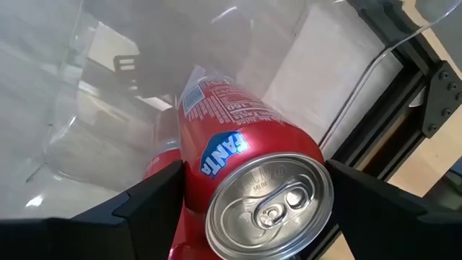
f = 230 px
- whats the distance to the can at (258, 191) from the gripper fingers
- That's about 0.9 inches.
